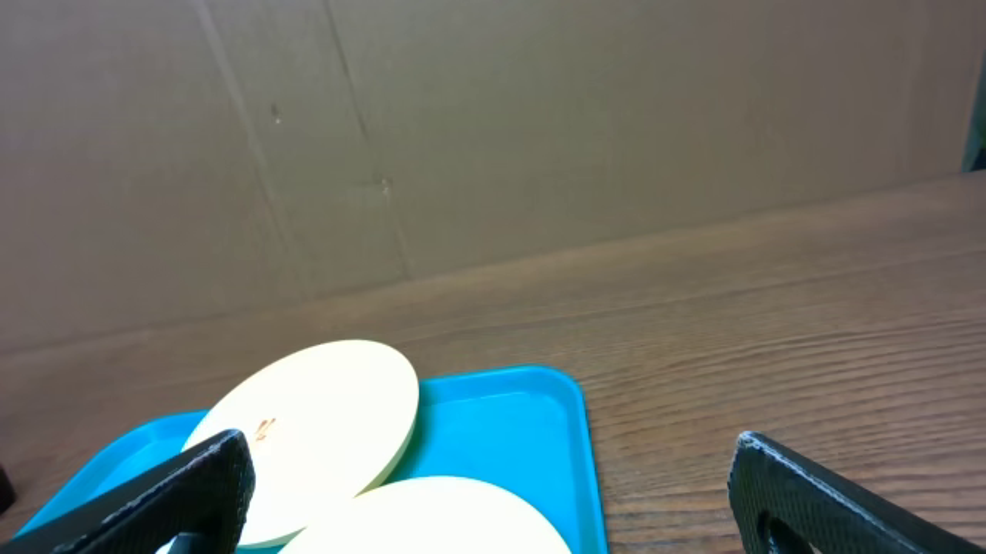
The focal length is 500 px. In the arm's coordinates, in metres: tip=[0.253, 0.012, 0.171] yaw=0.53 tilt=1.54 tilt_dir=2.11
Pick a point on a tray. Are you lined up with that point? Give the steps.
Tray: at (501, 430)
Spot straight below the gripper: below the picture
Error right in the picture: about -0.035 m
Error up in the picture: about 0.204 m
Picture right, in the arm's axes = (cos(yaw), sin(yaw)) = (cos(0.53), sin(0.53)) = (0.863, 0.506)
Picture up, in the arm's axes = (-sin(yaw), cos(yaw)) = (-0.506, 0.863)
Move = error right * picture right + error up * picture up = -0.035 * (0.863, 0.506) + 0.204 * (-0.506, 0.863) = (-0.133, 0.158) m
Target = tip + move = (0.253, 0.012) + (-0.133, 0.158) = (0.120, 0.170) m
Length of the move = sqrt((-0.133)^2 + 0.158^2) = 0.207 m
Lined up (within 0.02 m)? 0.207 >= 0.02, so no
